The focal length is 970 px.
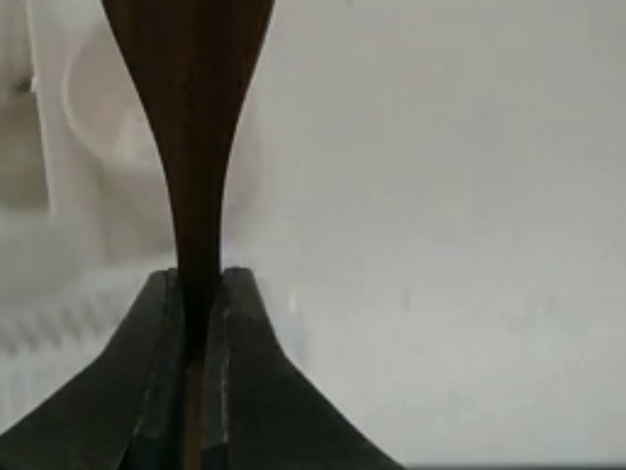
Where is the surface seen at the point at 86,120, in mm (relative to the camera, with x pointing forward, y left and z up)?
(379, 91, 46)

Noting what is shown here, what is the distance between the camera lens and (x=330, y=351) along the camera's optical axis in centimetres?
41.6

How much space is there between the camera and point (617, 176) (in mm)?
438

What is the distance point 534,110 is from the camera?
0.450 metres

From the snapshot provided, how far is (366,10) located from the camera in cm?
46.8

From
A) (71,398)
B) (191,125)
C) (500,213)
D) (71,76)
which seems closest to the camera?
(71,398)

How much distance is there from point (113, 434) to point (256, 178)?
35.6 cm

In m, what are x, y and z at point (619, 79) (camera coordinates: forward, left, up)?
(0.454, -0.142, 0.073)

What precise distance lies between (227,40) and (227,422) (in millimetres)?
47

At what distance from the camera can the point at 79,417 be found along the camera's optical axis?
0.289 ft

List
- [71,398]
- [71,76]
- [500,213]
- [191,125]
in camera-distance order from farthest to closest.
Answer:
[500,213] > [71,76] > [191,125] > [71,398]

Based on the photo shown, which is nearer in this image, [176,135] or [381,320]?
[176,135]

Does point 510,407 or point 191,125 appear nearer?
point 191,125

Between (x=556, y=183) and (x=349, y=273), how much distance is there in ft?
0.333

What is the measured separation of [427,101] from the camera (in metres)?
0.452

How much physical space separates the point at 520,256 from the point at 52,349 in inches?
8.13

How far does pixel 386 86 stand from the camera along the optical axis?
455 millimetres

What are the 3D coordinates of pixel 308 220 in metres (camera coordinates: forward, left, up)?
(0.434, 0.003, 0.007)

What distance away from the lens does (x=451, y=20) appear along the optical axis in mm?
465

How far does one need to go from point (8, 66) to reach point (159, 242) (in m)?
0.111

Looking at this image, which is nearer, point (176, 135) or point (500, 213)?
point (176, 135)

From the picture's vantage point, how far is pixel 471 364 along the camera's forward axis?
0.413m

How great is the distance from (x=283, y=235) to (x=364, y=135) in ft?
0.199
